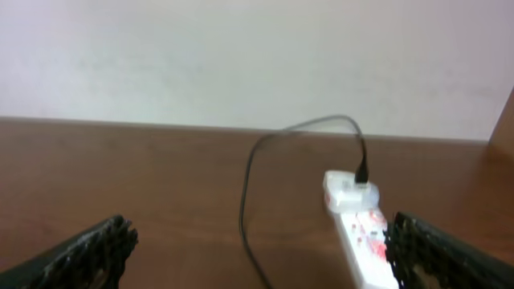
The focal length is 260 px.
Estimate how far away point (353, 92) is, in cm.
57.6
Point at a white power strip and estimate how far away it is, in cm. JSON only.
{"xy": [350, 197], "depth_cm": 34.9}
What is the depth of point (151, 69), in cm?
57.9
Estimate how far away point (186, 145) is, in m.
0.557
